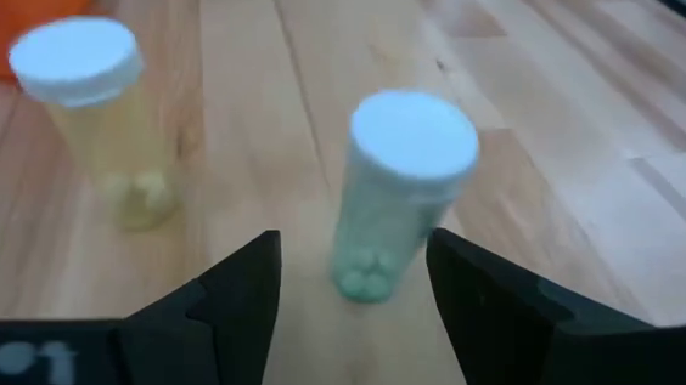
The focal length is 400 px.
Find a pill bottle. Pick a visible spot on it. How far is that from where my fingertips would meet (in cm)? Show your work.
Where the fingertips would meet: pixel (359, 247), depth ≈ 11.0 cm
Pill bottle: pixel (74, 58), depth ≈ 8.8 cm
Ahead = object depth - fingertip depth = 8.8 - 11.0 = -2.2 cm
Right of the fingertips ≈ -6.6 cm
Down from the fingertips ≈ -4.6 cm
Straight-line distance = √(ahead² + right² + down²) = √((-2.2)² + (-6.6)² + (-4.6)²) = 8.3 cm
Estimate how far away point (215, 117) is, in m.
0.169
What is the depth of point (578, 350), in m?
0.051
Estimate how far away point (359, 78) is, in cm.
19.4
